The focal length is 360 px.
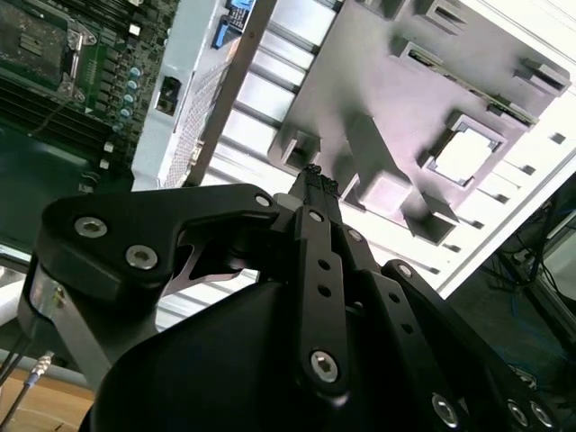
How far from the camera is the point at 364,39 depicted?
315 mm

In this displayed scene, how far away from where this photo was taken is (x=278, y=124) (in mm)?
365

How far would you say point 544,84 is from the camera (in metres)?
0.305

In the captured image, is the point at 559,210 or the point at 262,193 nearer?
the point at 262,193

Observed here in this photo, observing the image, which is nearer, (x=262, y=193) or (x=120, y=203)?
(x=120, y=203)

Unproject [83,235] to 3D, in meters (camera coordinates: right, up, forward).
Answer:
(-0.040, -0.004, 0.071)

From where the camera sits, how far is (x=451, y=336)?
9.6 cm

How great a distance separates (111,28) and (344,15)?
20.1cm

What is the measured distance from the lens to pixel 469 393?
0.085m

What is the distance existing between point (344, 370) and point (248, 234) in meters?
0.054

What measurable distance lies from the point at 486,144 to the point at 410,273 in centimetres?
28.7

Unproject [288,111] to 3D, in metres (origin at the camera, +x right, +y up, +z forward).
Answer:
(0.002, 0.102, 0.355)

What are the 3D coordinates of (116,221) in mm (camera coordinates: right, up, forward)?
(-37, -2, 78)

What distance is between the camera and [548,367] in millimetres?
1801

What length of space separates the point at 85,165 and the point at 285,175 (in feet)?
0.685

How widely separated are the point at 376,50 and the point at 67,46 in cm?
27.3

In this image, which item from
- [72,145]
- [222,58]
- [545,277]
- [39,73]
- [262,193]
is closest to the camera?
[262,193]

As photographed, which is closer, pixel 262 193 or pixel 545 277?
pixel 262 193

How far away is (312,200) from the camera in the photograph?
5.46 inches

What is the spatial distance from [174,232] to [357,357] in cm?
5.0

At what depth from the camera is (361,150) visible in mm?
305

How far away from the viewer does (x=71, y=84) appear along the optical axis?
1.072ft

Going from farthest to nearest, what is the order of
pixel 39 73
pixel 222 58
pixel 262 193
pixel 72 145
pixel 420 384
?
pixel 72 145, pixel 39 73, pixel 222 58, pixel 262 193, pixel 420 384
